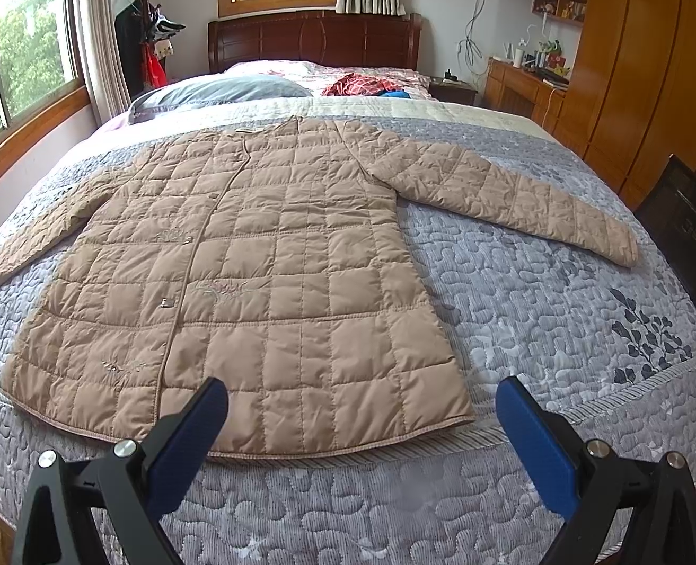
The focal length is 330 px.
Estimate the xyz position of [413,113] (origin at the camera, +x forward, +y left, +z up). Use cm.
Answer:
(68.9, -15.3, 40.7)

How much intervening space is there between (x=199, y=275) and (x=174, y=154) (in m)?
0.34

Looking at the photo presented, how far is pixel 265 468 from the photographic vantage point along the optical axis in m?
0.21

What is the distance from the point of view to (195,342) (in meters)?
0.26

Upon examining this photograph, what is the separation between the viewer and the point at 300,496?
198mm

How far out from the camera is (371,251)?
333mm

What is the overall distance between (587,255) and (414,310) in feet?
0.98

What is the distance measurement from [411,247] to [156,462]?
0.34 meters

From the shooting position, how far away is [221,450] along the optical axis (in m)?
0.20

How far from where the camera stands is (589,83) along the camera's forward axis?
1.25m

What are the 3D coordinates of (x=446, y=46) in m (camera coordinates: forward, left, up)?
(2.255, -0.860, 2.141)

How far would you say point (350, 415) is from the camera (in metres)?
0.23

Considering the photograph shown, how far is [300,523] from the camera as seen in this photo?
18.4cm

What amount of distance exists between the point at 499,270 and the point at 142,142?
2.601 ft

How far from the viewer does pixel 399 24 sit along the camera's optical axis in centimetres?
205.8

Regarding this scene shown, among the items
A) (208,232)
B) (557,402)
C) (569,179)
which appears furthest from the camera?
(569,179)

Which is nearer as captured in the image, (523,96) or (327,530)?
(327,530)

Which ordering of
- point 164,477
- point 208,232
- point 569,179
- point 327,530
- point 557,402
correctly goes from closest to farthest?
point 164,477 < point 327,530 < point 557,402 < point 208,232 < point 569,179

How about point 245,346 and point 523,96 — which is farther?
point 523,96

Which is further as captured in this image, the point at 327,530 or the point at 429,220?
the point at 429,220

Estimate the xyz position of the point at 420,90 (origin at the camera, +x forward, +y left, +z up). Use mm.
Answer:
(1878, -477, 1308)

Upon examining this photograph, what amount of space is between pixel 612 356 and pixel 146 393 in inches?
18.74

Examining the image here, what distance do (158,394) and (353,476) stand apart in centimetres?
17.1
